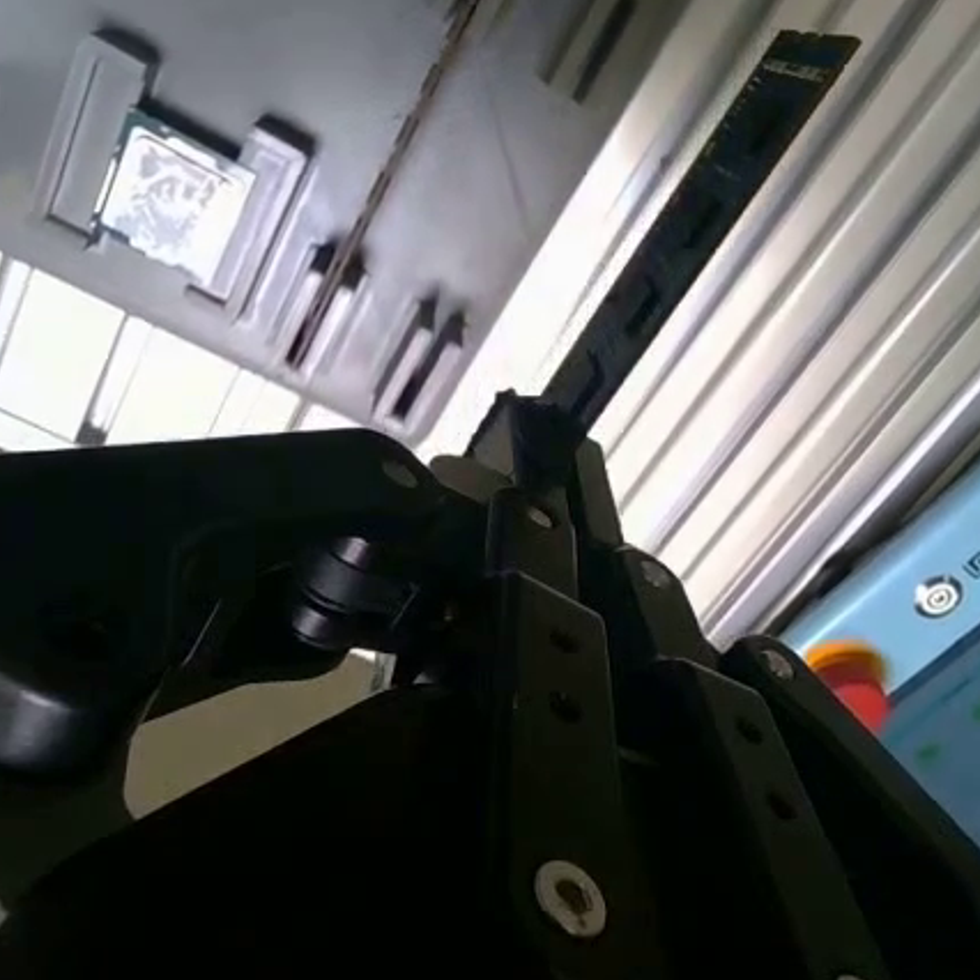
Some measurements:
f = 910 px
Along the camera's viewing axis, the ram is 14.8 cm out.
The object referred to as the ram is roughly 7.1 cm long.
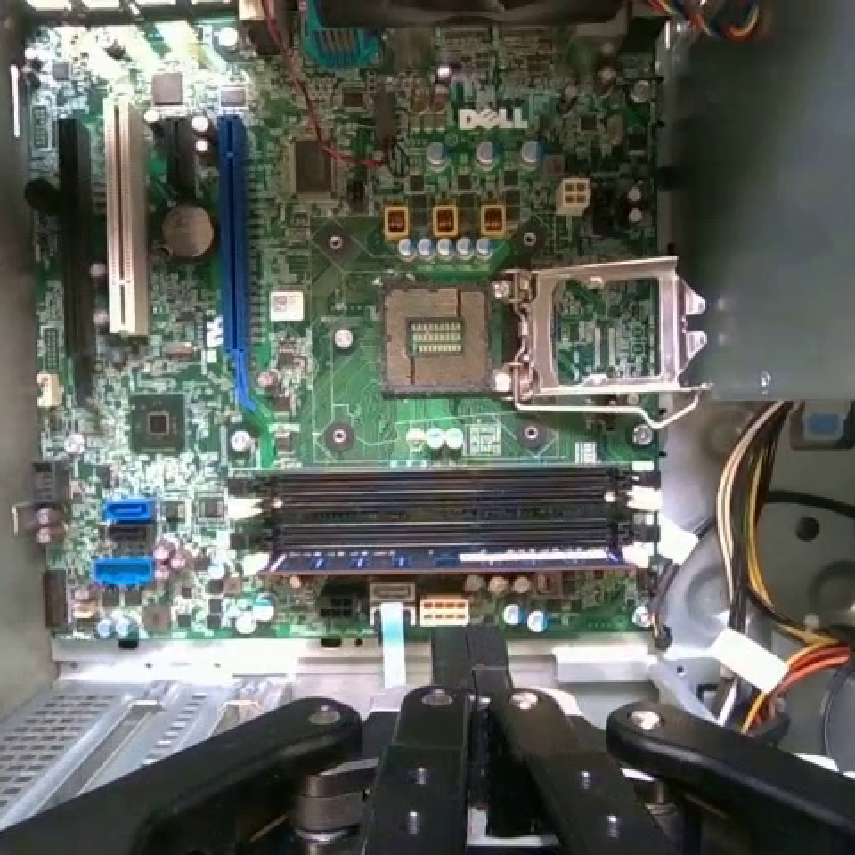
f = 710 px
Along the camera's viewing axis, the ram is 25.9 cm out.
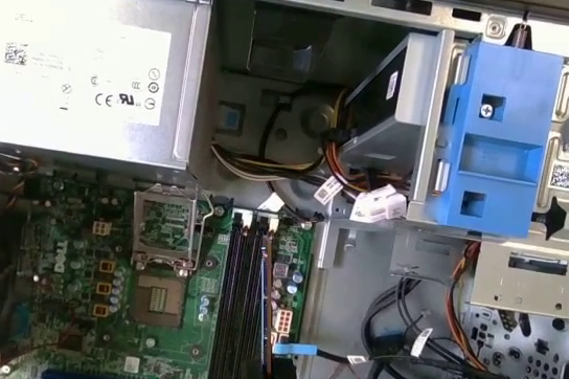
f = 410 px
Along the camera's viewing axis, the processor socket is 34.1 cm out.
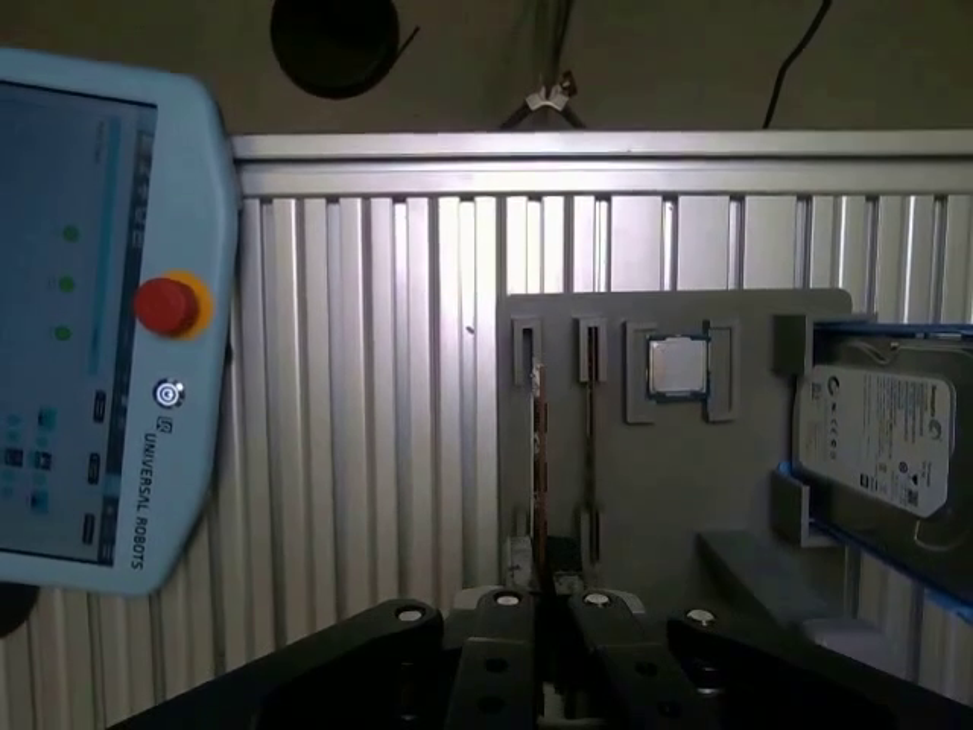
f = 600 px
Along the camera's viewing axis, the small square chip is 34.0 cm out.
